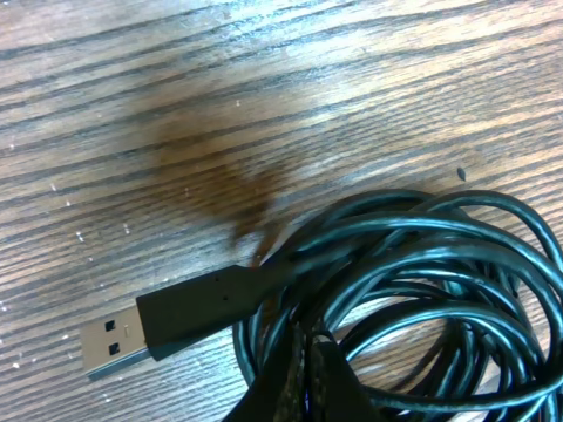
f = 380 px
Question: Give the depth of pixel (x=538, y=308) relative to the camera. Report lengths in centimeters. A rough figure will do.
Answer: 14 centimeters

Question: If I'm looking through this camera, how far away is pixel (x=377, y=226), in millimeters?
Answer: 107 millimeters

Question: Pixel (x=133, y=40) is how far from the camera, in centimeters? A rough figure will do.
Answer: 10 centimeters

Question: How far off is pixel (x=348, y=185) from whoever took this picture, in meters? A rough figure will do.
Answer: 0.12 meters

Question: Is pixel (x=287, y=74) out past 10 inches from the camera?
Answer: no

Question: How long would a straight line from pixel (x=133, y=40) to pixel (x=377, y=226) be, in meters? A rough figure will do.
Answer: 0.08 meters

